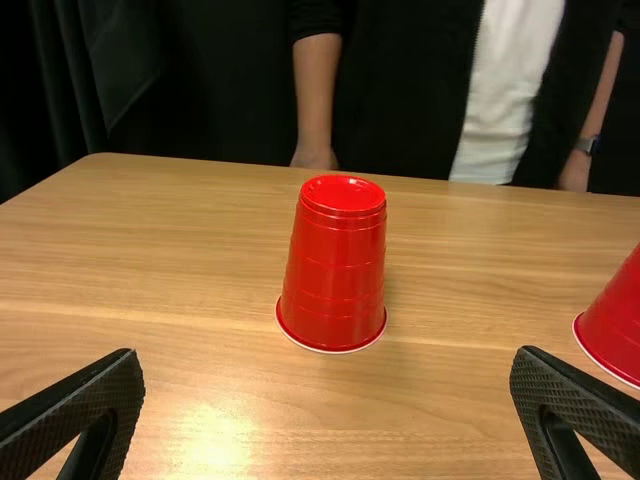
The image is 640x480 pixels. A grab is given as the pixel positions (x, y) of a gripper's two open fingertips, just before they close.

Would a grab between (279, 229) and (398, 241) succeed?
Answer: Yes

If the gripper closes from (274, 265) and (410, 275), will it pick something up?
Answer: No

